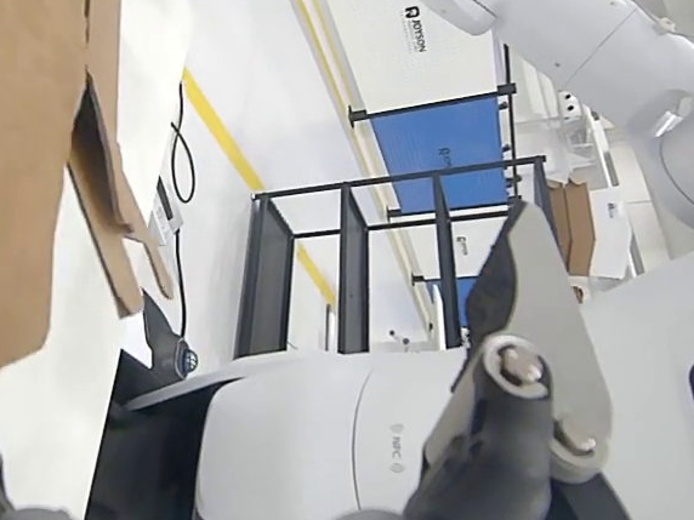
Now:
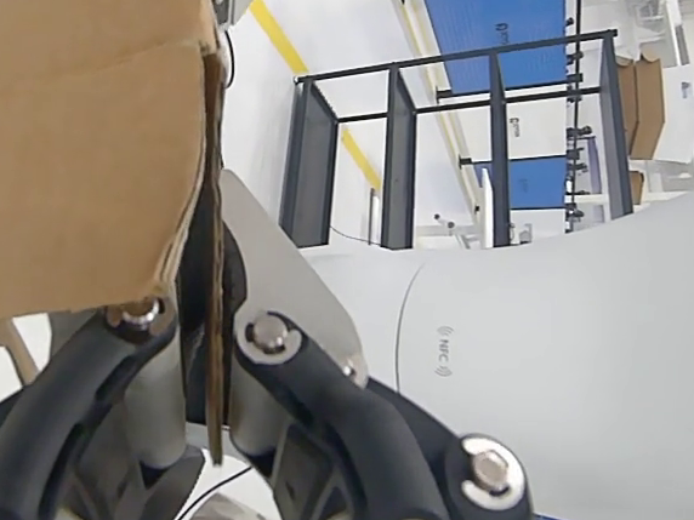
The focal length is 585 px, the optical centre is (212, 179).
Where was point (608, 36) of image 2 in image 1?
[538, 161]
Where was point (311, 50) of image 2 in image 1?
[267, 168]
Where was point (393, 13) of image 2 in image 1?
[344, 137]
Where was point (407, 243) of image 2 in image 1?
[361, 351]
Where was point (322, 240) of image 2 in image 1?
[279, 348]
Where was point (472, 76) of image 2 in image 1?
[419, 197]
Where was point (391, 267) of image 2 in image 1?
[345, 369]
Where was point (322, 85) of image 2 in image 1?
[278, 202]
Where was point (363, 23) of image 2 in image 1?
[316, 145]
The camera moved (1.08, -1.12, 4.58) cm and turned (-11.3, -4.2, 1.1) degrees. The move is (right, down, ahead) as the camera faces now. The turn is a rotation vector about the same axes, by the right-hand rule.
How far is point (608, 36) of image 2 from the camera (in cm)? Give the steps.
In image 1: (538, 161)
Lens distortion: too large to triangulate
Estimated depth ≈ 178.0 cm
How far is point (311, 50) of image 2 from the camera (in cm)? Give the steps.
In image 1: (267, 168)
Lens distortion: small
Without the rotation = (267, 168) rotated by (11.3, 4.2, -1.1) degrees = (311, 48)
Disparity in y = 48 − 50 = -2 px, too small to triangulate
Estimated depth ≈ 248.6 cm
